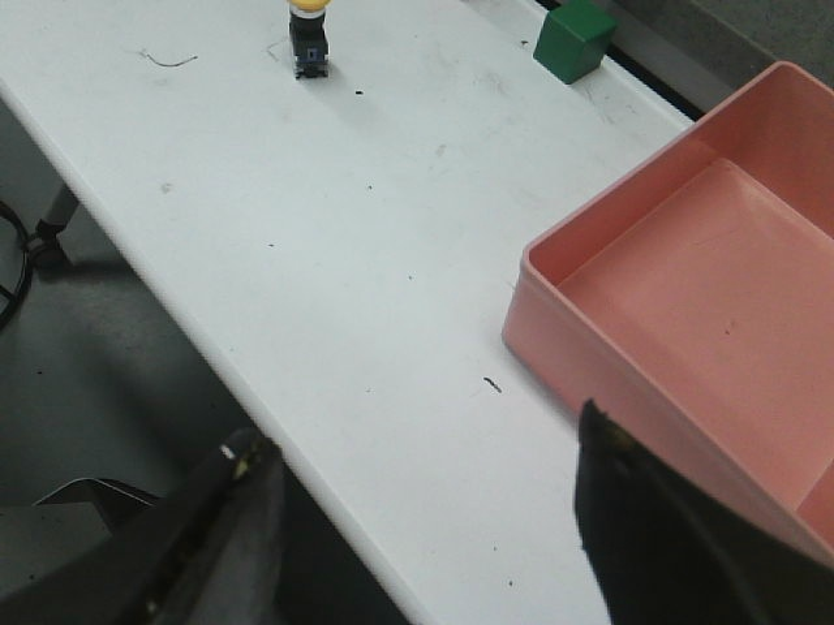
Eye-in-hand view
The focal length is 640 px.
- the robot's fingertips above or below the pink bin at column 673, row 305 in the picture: below
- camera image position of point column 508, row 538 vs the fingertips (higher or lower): lower
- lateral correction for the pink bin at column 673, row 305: right
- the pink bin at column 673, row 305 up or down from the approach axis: down
